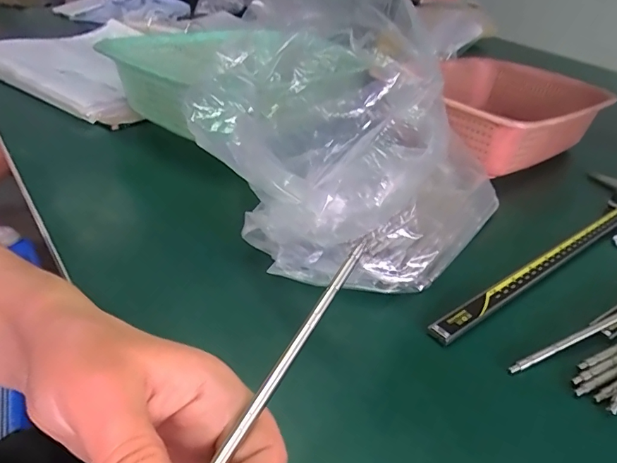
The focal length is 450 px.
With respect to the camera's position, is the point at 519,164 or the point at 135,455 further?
the point at 519,164

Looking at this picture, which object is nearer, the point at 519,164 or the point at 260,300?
the point at 260,300

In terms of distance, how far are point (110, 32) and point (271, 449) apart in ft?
2.447

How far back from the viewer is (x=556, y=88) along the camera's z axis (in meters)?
0.566

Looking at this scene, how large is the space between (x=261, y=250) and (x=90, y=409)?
0.183 m

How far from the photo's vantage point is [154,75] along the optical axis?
41.7 centimetres

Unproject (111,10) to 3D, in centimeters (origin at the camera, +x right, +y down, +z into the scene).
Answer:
(-37.0, -41.8, 88.5)

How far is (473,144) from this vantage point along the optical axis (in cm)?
44.7

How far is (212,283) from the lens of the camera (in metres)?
0.329

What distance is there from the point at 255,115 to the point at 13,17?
852 mm

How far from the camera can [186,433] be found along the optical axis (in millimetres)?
169

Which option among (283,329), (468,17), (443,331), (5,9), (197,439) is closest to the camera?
(197,439)

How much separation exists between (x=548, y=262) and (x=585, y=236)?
6.1cm

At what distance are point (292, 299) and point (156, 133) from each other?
11.15 inches

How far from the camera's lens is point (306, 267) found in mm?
312

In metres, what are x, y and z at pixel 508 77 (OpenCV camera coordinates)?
(0.282, -0.218, 0.610)

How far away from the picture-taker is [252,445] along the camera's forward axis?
0.164 m

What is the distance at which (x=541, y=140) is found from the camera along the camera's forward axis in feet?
1.450

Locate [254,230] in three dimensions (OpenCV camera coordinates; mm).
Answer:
(-38, -1, 324)

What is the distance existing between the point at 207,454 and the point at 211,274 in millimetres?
170

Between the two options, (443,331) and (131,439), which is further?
(443,331)

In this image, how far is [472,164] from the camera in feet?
1.231

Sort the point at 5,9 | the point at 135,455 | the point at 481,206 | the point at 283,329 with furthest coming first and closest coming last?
the point at 5,9, the point at 481,206, the point at 283,329, the point at 135,455
